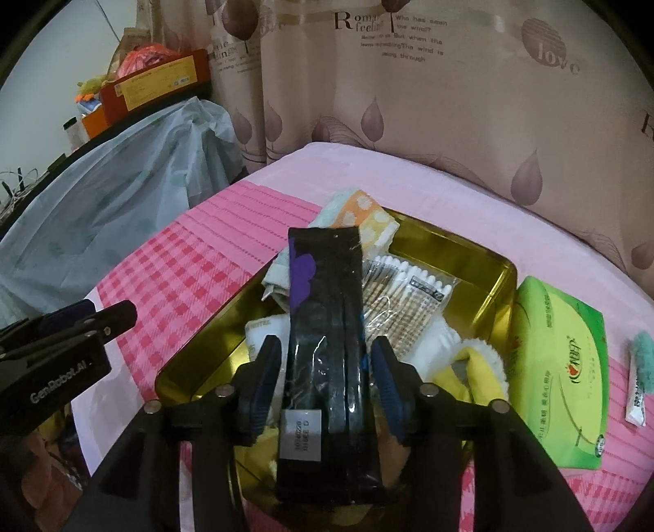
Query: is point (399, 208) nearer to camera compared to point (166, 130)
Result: Yes
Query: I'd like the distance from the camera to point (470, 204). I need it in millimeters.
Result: 323
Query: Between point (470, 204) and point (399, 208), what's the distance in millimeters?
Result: 114
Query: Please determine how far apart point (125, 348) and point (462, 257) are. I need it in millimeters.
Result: 349
